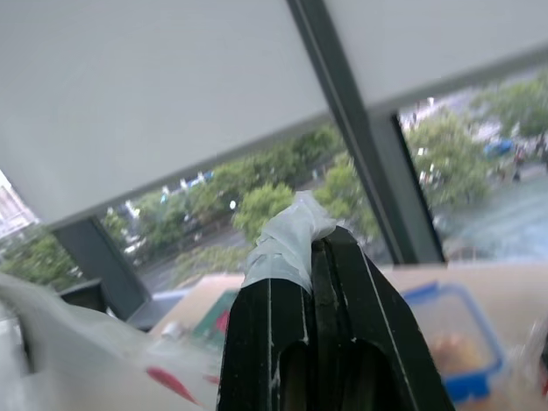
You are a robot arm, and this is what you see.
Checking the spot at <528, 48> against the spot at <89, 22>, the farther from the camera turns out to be the spot at <89, 22>.
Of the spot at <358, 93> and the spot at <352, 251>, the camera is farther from the spot at <358, 93>.
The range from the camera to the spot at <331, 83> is 669mm.
